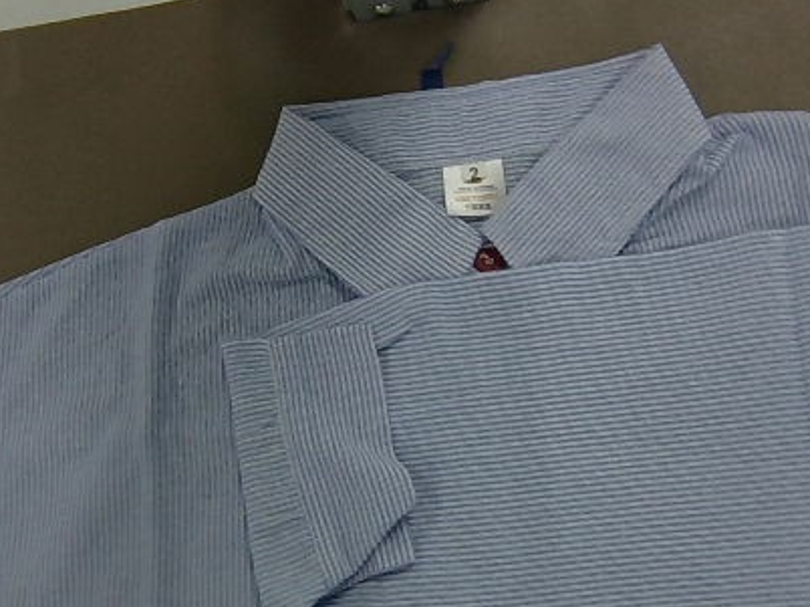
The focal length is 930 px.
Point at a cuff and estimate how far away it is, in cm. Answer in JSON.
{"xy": [325, 478], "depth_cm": 37.3}
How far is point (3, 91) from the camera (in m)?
0.451
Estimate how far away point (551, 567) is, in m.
0.357
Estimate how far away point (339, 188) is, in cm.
39.6
